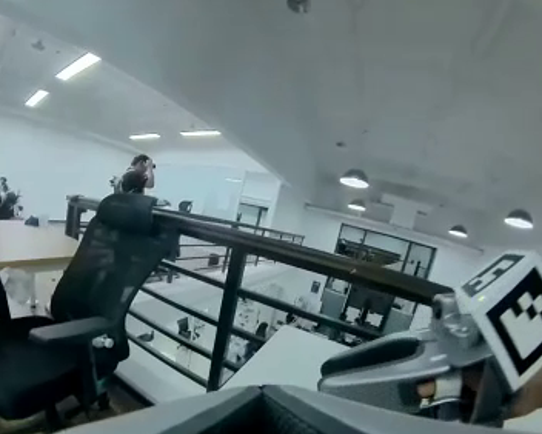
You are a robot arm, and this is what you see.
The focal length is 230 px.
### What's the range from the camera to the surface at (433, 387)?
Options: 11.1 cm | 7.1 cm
11.1 cm

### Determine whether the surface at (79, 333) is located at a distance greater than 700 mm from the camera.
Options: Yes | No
No

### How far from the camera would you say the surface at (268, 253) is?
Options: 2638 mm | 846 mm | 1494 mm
846 mm

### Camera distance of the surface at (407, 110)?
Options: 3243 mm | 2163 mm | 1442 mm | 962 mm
3243 mm

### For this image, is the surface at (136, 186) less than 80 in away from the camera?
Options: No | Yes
No

